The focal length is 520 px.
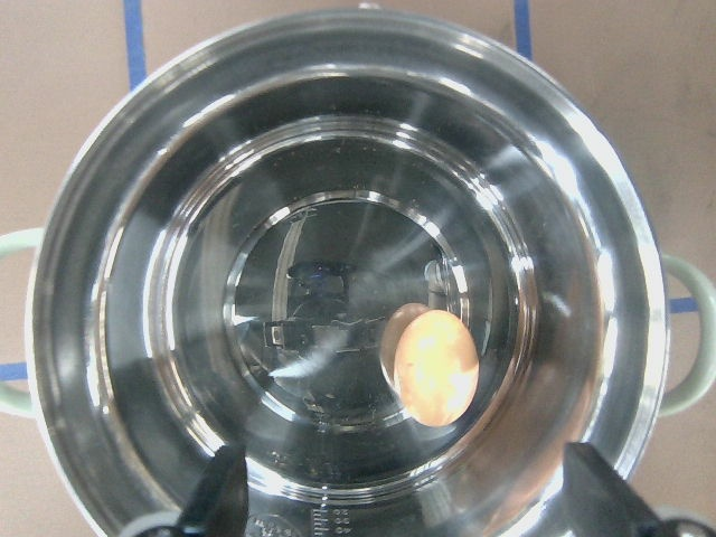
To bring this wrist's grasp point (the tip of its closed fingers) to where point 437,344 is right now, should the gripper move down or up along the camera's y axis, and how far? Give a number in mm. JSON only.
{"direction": "up", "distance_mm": 22}

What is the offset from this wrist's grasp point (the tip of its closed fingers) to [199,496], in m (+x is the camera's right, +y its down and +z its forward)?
(-0.049, -0.006, -0.043)

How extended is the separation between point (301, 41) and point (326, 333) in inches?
6.52

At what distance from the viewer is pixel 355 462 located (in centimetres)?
29.5

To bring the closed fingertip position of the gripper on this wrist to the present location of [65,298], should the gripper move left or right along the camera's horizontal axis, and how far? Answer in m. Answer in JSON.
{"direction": "left", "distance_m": 0.124}

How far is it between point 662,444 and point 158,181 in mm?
353

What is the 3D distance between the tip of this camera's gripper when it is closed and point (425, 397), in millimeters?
83

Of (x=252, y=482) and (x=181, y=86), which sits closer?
(x=181, y=86)

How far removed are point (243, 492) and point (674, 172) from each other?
0.34 meters

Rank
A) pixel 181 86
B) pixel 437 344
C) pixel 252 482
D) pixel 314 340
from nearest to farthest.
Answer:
pixel 181 86 → pixel 437 344 → pixel 252 482 → pixel 314 340

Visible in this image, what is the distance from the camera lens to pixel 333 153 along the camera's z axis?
27.9 cm

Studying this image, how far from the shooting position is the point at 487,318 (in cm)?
30.4

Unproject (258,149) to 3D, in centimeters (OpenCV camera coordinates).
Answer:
(-5.2, -6.0, 26.1)

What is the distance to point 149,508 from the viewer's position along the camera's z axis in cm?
21.0

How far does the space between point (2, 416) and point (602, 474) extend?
1.082 feet

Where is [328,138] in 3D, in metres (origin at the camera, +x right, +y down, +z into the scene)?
(-0.018, -0.067, 0.268)

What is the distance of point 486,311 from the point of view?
304 mm

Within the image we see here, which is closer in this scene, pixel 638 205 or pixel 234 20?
pixel 638 205

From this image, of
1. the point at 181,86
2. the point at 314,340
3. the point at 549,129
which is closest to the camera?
the point at 181,86

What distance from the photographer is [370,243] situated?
0.993 feet

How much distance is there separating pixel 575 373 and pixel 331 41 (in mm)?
179

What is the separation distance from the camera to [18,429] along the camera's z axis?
308mm

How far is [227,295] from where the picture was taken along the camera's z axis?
0.965 ft

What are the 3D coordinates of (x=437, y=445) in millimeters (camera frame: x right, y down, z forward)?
(43, 103, 298)

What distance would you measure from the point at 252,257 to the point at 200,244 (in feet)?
0.10

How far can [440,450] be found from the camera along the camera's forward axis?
0.30 meters

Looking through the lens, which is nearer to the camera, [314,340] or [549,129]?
[549,129]
